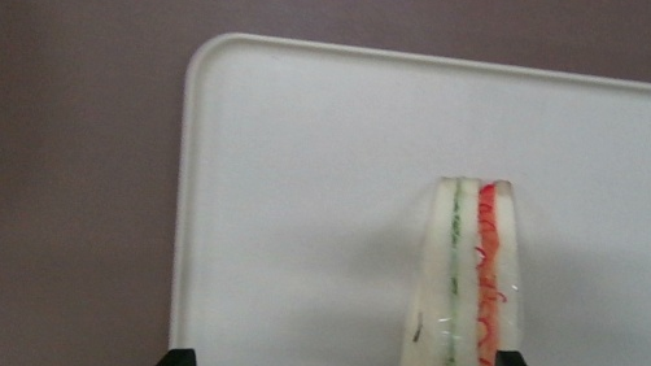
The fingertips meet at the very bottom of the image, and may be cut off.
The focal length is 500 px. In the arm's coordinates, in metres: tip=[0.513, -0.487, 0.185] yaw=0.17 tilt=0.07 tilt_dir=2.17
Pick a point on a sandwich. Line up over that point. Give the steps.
Sandwich: at (468, 280)
Going straight down, the gripper lands at: (375, 243)
Error right in the image ≈ 0.051 m
Error up in the image ≈ 0.001 m
Image right, in the arm's axes = (cos(yaw), sin(yaw)) = (cos(0.17), sin(0.17)) = (0.986, 0.169)
Image up, in the arm's axes = (-sin(yaw), cos(yaw)) = (-0.169, 0.986)
Move = error right × image right + error up × image up = 0.051 × (0.986, 0.169) + 0.001 × (-0.169, 0.986) = (0.050, 0.010) m
Goal = tip + move = (0.513, -0.487) + (0.050, 0.010) = (0.563, -0.477) m
Distance to move = √(0.050² + 0.010²) = 0.051 m
Lined up before the move (within 0.02 m)? 0.051 ≥ 0.02, so no
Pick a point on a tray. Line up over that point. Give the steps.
Tray: at (306, 203)
Going straight down, the gripper lands at: (375, 243)
Error right in the image ≈ -0.047 m
Error up in the image ≈ 0.028 m
Image right, in the arm's axes = (cos(yaw), sin(yaw)) = (cos(0.17), sin(0.17)) = (0.986, 0.169)
Image up, in the arm's axes = (-sin(yaw), cos(yaw)) = (-0.169, 0.986)
Move = error right × image right + error up × image up = -0.047 × (0.986, 0.169) + 0.028 × (-0.169, 0.986) = (-0.051, 0.020) m
Goal = tip + move = (0.513, -0.487) + (-0.051, 0.020) = (0.462, -0.467) m
Distance to move = √((-0.051)² + 0.020²) = 0.055 m
Lined up before the move (within 0.02 m)? 0.055 ≥ 0.02, so no
